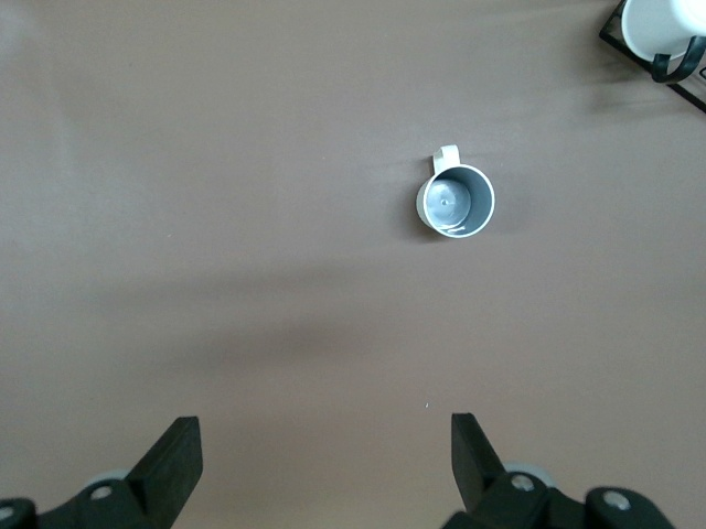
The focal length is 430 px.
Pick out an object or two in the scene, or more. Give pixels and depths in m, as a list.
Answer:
- cup (455, 201): 0.579 m

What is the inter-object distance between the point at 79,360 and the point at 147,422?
136 millimetres

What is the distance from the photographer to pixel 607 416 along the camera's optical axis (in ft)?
2.032

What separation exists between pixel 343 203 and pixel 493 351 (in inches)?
11.82

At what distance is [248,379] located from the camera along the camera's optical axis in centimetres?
62.7

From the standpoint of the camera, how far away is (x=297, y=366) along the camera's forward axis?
2.044 feet

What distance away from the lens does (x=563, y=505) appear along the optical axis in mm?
102

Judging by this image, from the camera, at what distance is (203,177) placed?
59.0 centimetres

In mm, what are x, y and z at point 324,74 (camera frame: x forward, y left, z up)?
(568, 41, 256)

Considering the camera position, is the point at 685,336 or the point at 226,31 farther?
the point at 685,336

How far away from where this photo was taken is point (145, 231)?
603 mm

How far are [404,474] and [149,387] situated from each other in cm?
40.4

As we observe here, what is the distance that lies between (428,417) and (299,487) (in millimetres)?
227

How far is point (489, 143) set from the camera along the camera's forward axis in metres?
0.576

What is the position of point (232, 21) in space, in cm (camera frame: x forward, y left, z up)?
(56.2, 16.4, 32.5)

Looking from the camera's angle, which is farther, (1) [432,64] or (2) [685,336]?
(2) [685,336]

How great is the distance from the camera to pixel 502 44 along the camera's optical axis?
55.7 centimetres

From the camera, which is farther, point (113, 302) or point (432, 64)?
point (113, 302)
